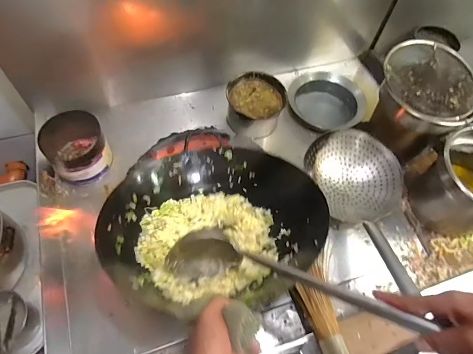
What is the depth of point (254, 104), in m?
0.926
